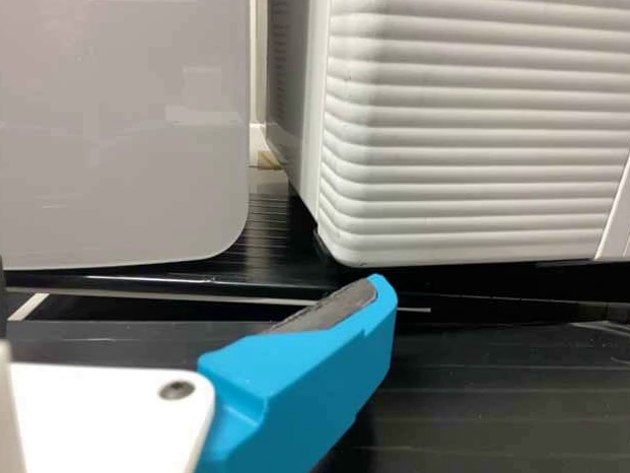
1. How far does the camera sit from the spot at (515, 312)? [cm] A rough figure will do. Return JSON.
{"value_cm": 30}
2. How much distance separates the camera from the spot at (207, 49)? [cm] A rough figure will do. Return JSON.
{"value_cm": 24}
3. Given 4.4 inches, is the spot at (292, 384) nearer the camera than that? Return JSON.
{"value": true}
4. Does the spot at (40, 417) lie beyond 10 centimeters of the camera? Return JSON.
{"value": false}
